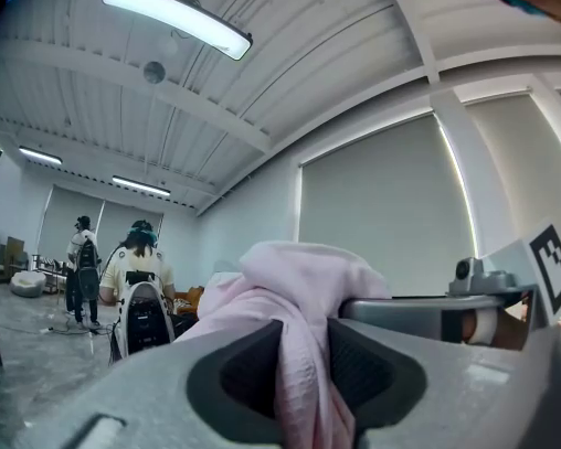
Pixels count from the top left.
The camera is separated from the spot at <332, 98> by 143 centimeters.
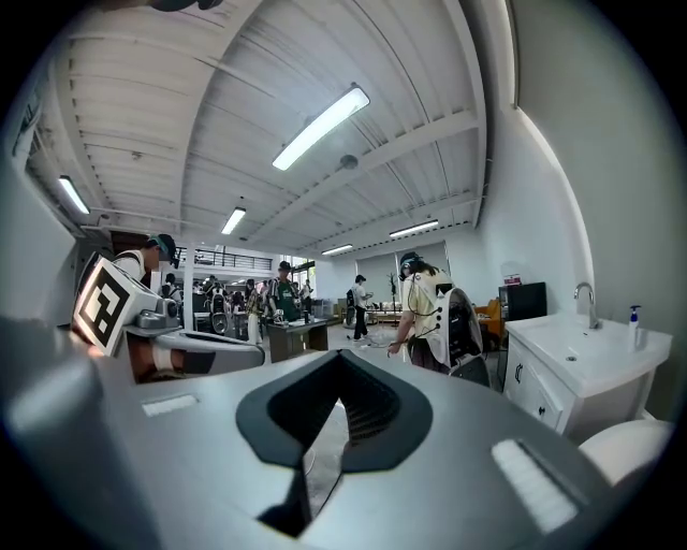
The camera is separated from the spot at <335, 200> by 296 centimeters.
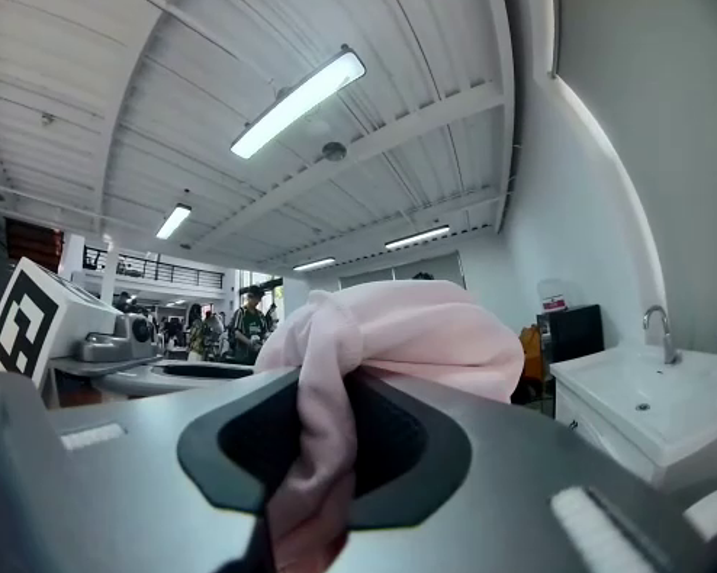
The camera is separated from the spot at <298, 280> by 496 centimeters.
